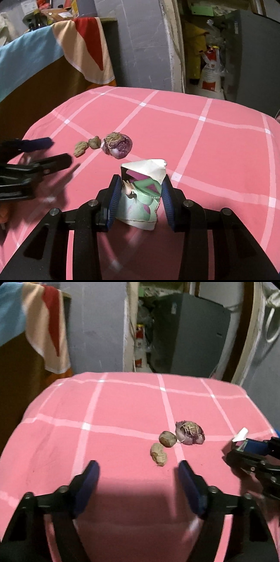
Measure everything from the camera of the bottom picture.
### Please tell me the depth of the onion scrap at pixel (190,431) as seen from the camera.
approximately 0.15m

